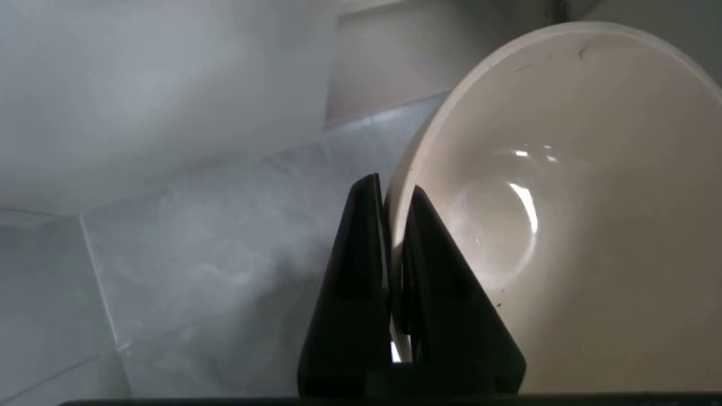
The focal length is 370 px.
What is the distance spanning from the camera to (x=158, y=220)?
63.2 cm

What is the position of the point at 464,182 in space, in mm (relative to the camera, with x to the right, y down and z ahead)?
(43, -10, 152)

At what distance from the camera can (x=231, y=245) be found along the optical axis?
25.67 inches

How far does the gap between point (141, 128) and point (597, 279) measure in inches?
14.04

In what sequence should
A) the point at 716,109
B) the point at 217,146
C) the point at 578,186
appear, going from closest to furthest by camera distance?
1. the point at 716,109
2. the point at 578,186
3. the point at 217,146

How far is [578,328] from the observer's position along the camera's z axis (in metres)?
0.15

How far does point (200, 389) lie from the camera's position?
628 mm

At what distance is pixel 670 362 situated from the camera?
13.3cm

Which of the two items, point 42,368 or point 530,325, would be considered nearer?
point 530,325

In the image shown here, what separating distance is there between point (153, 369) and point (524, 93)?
2.328 feet

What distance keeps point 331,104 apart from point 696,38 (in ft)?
1.46

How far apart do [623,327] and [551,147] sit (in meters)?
0.08

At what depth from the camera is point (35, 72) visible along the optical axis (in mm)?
210

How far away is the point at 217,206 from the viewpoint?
653 mm

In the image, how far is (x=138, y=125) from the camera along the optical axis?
0.32 m

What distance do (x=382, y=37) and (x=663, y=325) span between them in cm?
56.0

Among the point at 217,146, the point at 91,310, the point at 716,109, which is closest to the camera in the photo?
the point at 716,109

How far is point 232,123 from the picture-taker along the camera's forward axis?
397 millimetres

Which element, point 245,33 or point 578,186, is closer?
point 578,186

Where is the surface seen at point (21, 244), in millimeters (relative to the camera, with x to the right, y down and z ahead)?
(-446, 50, 481)

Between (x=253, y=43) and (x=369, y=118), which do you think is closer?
(x=253, y=43)

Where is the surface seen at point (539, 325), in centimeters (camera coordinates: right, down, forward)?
(7.8, 5.1, 15.8)

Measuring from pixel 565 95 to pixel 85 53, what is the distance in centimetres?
25.0
